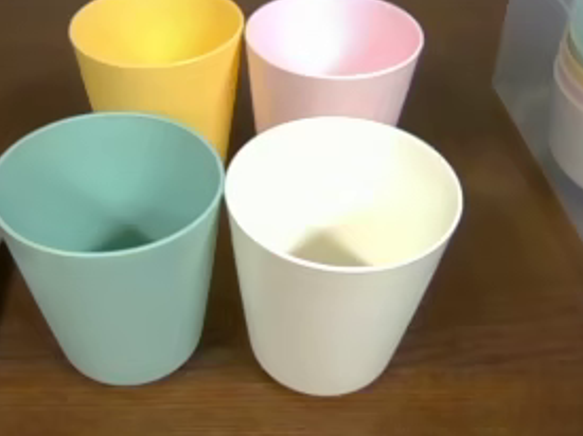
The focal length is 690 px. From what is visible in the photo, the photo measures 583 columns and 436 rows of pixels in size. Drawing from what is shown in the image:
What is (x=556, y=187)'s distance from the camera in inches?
14.28

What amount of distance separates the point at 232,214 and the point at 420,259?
59 mm

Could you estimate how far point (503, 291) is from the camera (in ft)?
1.026

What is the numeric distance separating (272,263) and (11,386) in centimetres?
12.9

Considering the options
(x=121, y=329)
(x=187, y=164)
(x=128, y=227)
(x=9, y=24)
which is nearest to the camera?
(x=121, y=329)

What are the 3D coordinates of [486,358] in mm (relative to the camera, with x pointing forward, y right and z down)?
(284, 79, 58)

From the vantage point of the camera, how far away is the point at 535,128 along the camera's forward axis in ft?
1.243

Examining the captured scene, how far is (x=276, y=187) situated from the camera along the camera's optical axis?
0.257m

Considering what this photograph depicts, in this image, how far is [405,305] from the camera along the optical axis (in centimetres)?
22.7

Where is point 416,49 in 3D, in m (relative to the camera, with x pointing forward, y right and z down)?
(0.297, 0.051, -0.069)

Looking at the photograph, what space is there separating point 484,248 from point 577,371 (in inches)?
2.89

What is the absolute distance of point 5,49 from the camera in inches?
17.96

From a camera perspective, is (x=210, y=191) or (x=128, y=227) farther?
(x=128, y=227)

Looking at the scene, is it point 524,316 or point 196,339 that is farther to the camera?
point 524,316

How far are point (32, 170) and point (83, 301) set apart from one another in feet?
0.184

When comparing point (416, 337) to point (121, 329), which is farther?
point (416, 337)

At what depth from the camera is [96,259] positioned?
199 mm

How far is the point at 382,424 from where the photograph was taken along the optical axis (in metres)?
0.258

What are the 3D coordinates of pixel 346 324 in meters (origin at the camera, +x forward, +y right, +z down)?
(0.222, 0.017, 0.035)

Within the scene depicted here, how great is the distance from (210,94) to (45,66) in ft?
0.630

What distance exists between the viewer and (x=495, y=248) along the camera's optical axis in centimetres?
33.3

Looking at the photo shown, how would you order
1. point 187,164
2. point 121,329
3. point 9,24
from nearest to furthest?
point 121,329, point 187,164, point 9,24

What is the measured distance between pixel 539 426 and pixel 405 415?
0.164 feet
